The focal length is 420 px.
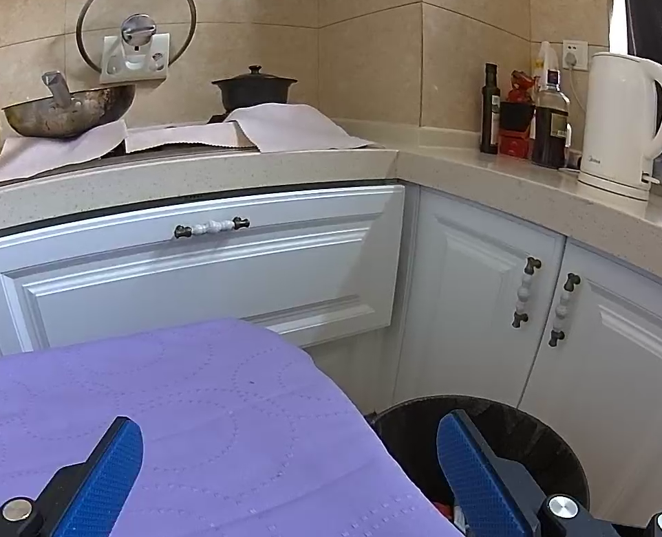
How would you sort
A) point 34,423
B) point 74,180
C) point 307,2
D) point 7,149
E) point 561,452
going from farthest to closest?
point 307,2 > point 7,149 > point 74,180 > point 561,452 > point 34,423

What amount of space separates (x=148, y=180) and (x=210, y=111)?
0.646 m

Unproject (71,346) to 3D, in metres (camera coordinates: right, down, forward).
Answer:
(-0.293, 0.084, 0.408)

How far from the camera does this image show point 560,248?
564mm

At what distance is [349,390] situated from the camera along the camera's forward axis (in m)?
1.000

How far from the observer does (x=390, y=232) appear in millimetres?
832

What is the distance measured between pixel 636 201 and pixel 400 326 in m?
0.577

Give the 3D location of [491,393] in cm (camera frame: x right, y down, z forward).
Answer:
(30.4, 22.5, 72.3)

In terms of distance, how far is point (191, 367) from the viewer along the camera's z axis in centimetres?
40.2

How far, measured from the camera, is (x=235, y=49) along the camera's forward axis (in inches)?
43.93

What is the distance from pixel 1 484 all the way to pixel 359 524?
27.9 centimetres

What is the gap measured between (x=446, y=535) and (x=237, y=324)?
0.342 m

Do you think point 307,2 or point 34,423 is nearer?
point 34,423

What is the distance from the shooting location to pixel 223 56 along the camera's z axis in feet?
3.626

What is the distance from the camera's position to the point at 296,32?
118.8 cm

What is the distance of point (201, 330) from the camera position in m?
0.471

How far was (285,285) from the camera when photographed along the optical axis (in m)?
0.752

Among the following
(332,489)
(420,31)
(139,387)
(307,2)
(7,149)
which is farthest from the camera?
(307,2)

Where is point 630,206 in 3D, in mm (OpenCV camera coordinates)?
(445, -102, 506)

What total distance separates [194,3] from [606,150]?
1.097m

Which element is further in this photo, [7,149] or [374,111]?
[374,111]

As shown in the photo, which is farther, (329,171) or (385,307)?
(385,307)

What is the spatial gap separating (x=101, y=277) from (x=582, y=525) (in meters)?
0.653
